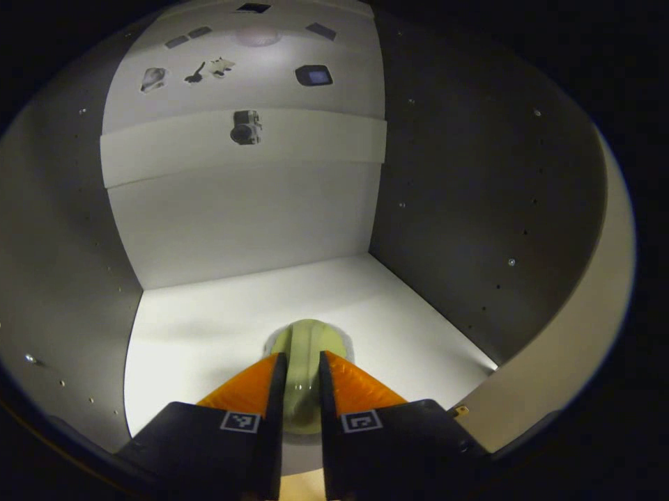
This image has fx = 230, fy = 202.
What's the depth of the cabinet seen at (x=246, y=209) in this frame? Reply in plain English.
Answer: Looking through the camera, the cabinet seen at (x=246, y=209) is about 24.4 centimetres away.
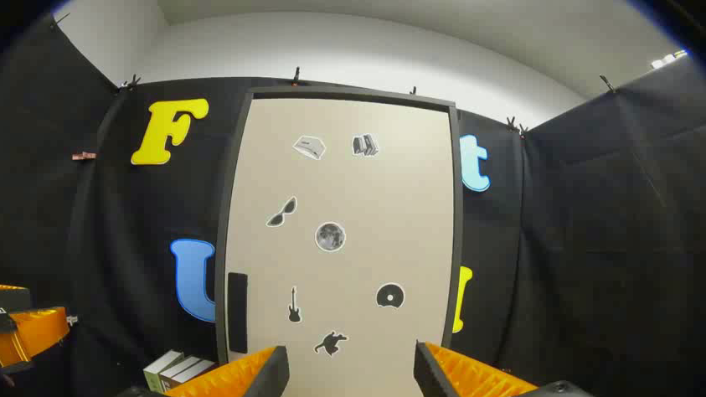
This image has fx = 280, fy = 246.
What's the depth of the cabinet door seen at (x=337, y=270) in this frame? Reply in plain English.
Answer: Looking through the camera, the cabinet door seen at (x=337, y=270) is about 38.0 centimetres away.
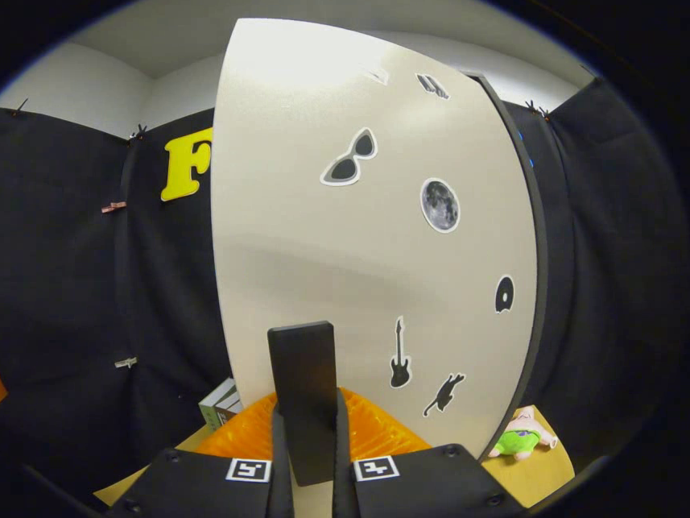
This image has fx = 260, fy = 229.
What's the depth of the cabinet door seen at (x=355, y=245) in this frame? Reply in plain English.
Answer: Looking through the camera, the cabinet door seen at (x=355, y=245) is about 15.7 centimetres away.
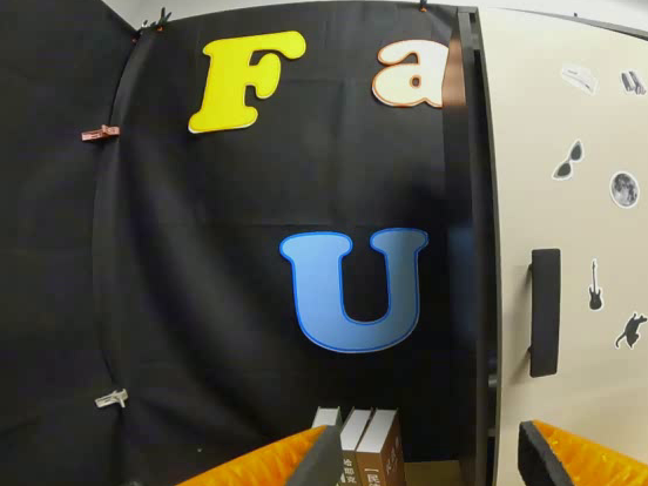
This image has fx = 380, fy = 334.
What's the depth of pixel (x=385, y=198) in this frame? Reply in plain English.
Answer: Looking through the camera, pixel (x=385, y=198) is about 81.8 centimetres away.
